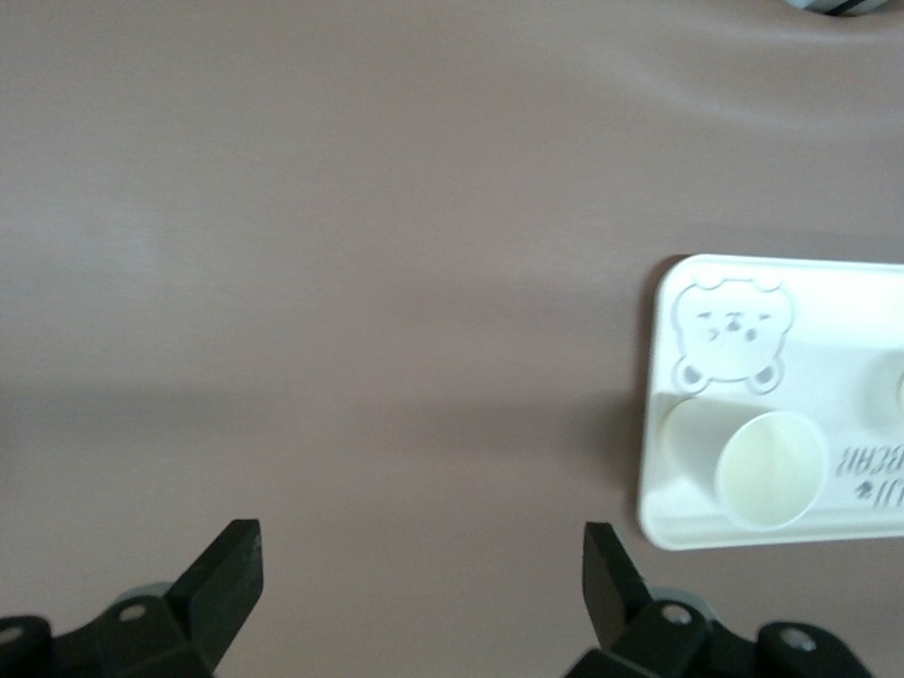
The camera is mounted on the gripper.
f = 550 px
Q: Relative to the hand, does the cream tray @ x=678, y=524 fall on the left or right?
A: Right.
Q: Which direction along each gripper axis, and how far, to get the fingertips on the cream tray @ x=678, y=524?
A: Right 17.9 cm, then down 9.6 cm, then forward 24.3 cm.
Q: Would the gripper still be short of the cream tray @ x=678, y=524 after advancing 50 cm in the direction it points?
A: No.
